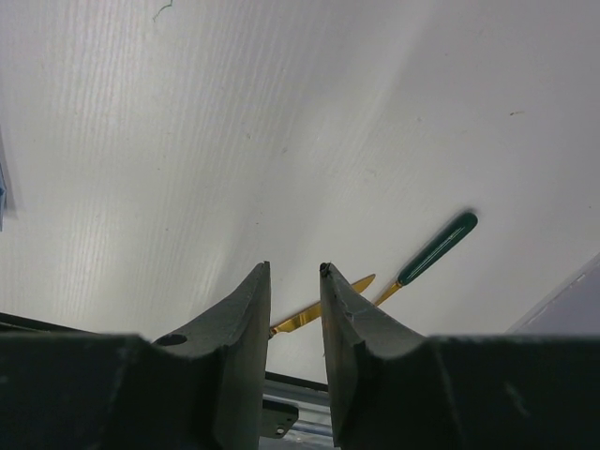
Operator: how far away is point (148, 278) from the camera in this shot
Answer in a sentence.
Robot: The distance between the lens and point (148, 278) is 31.6 centimeters.
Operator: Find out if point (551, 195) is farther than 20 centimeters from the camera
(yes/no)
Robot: yes
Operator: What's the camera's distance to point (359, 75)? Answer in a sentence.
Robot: In this image, the depth of point (359, 75) is roughly 21.8 centimeters.
